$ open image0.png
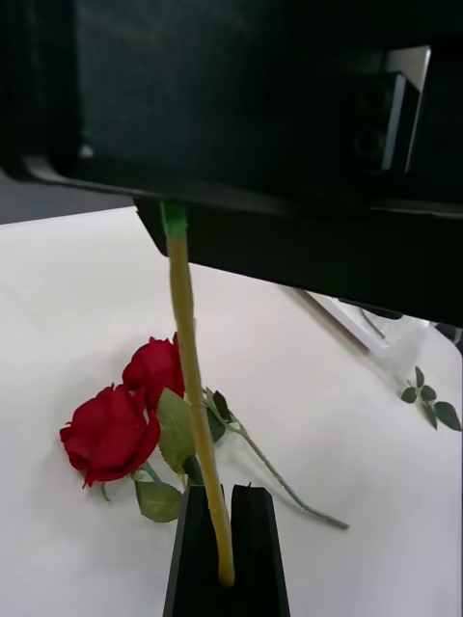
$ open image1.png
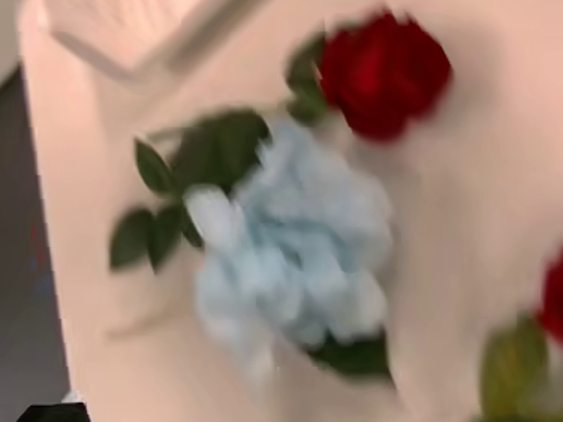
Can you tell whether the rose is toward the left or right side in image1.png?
right
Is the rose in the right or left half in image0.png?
left
